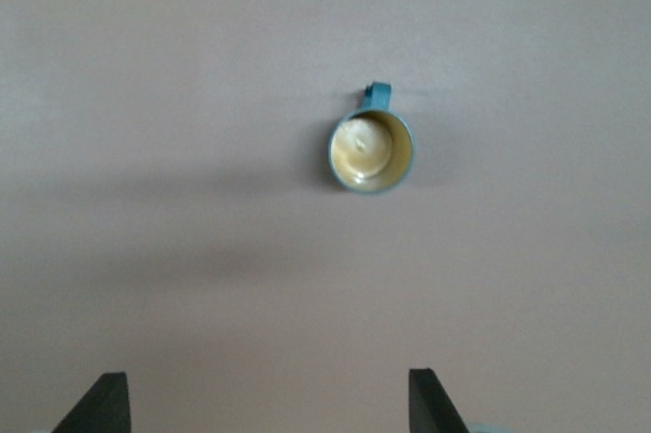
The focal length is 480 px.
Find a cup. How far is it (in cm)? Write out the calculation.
Pixel: (371, 143)
Endpoints: (354, 112), (387, 190)
Span in the image = √((387 - 354)² + (190 - 112)²) = 85 px
Actual span ≈ 9.3 cm
Distance from the camera = focal length · actual span / span in the image = 480 · 9.3 / 85 = 52.5 cm
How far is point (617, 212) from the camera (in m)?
0.552
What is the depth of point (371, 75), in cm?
53.1
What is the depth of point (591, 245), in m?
0.560
